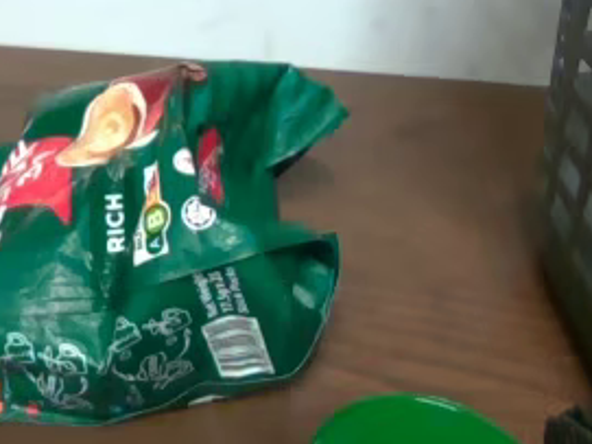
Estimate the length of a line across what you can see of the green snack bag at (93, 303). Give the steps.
Physical size ≈ 16.3 cm
Edges: (93, 84), (93, 423)
Size in the image = 423 − 84 = 339 px
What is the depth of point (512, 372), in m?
0.326
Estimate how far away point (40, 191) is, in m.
0.312
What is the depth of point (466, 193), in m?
0.453
